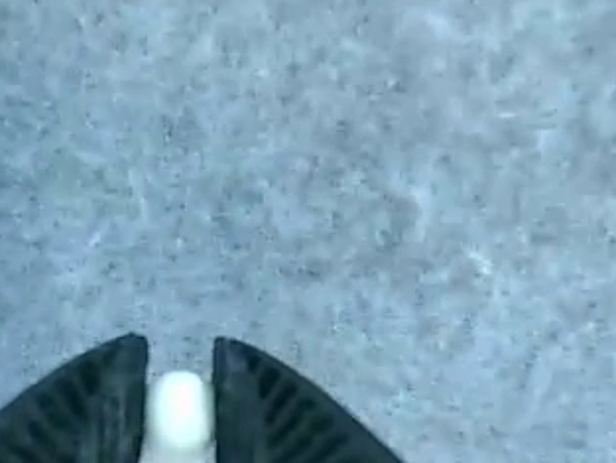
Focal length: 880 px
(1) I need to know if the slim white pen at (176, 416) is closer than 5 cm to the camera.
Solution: No
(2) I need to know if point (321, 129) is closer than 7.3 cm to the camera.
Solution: No
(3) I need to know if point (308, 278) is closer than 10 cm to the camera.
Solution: No
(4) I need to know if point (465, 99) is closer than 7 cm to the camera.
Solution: No
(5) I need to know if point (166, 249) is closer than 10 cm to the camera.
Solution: No
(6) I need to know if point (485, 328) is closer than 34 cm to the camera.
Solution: Yes
